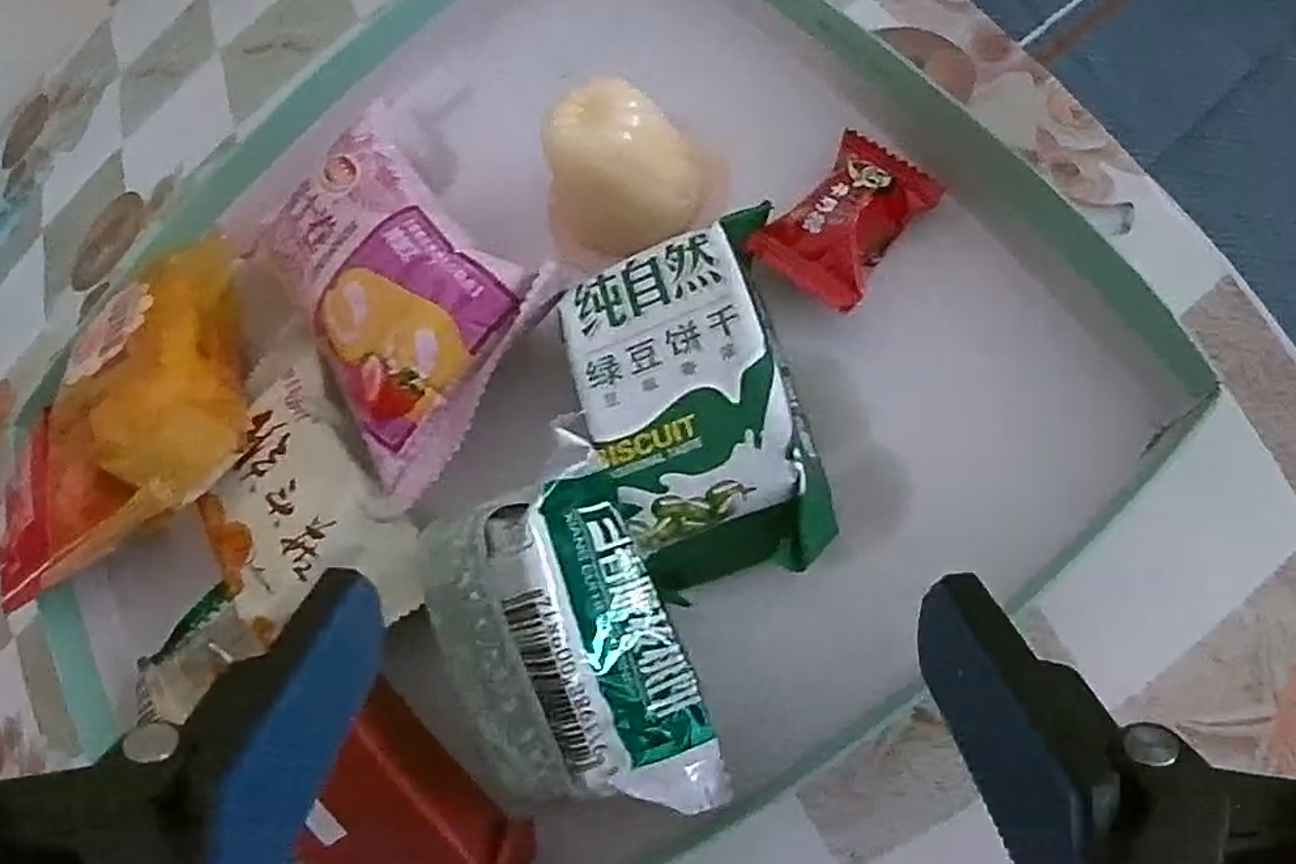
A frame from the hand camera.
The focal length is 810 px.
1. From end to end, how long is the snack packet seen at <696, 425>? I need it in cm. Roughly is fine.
7cm
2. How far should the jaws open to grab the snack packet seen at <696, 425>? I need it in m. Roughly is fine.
0.04m
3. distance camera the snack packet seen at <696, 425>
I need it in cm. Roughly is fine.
16cm
